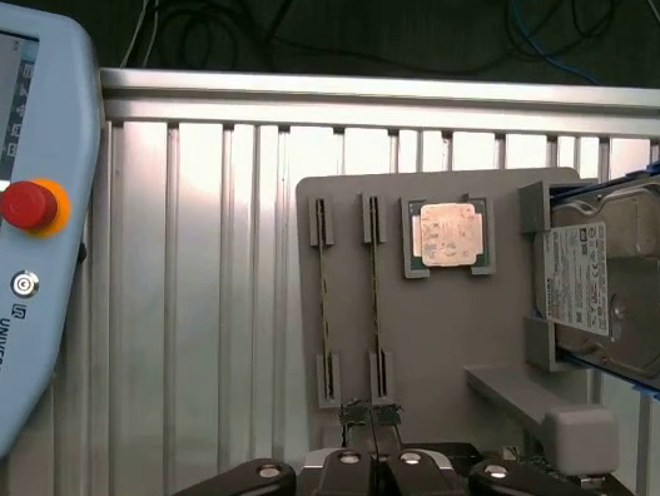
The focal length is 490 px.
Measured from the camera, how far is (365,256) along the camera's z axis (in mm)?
350

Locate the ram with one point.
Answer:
(375, 303)

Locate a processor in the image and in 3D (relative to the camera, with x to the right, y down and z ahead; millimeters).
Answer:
(447, 232), at (81, -11, 339)

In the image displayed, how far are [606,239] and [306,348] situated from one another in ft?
0.667

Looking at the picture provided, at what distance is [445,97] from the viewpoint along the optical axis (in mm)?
362

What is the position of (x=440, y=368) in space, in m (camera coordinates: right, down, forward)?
(0.079, 0.087, 0.349)

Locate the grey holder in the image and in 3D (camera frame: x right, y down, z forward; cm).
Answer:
(441, 341), at (8.0, 6.7, 35.0)

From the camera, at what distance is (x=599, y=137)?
0.368 meters

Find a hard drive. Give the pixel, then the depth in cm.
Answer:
(616,289), 24.9 cm

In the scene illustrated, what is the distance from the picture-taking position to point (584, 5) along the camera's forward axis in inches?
47.97

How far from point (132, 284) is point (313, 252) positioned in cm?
13.2

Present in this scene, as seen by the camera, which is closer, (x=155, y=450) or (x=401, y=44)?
(x=155, y=450)

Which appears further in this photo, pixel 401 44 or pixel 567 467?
pixel 401 44

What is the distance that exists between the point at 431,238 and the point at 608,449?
16.7 cm

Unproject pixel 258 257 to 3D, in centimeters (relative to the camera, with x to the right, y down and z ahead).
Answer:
(-5.1, 0.7, 35.7)

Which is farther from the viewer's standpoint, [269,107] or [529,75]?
[529,75]

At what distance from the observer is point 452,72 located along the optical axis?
1.183 metres

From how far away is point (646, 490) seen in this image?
35.9cm

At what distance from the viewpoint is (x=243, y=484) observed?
96mm

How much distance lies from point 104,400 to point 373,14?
3.587 feet

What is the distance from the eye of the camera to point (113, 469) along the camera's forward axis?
351mm
